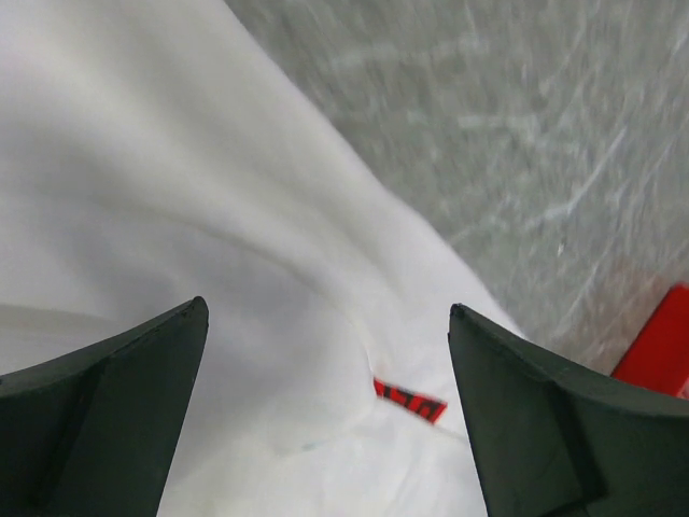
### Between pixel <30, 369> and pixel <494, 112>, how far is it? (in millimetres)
I get 282mm.

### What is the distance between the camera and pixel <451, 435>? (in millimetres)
387mm or so.

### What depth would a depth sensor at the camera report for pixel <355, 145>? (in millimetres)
Pixel <355, 145> sits about 227mm away.

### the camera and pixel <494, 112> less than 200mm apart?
no

